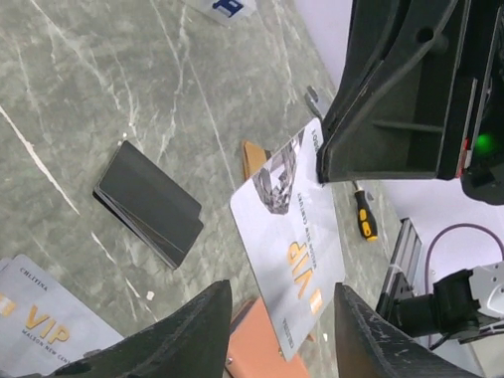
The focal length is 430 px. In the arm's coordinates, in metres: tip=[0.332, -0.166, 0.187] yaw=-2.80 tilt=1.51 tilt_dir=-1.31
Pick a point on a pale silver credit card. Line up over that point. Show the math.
Pale silver credit card: at (280, 203)
Going straight down, the gripper lands at: (273, 294)
Gap right in the image ≈ -0.016 m
Gap up in the image ≈ 0.024 m
Image right, in the arm's axes = (cos(yaw), sin(yaw)) = (cos(-2.80), sin(-2.80)) = (-0.942, -0.335)
Image up, in the arm's axes = (-sin(yaw), cos(yaw)) = (0.335, -0.942)
Move = gap right × image right + gap up × image up = -0.016 × (-0.942, -0.335) + 0.024 × (0.335, -0.942) = (0.023, -0.017) m
New position = tip + move = (0.332, -0.166) + (0.023, -0.017) = (0.355, -0.183) m
Length of the move = √(0.023² + (-0.017)²) = 0.029 m
Lined up before moving (within 0.02 m)? 0.029 ≥ 0.02, so no
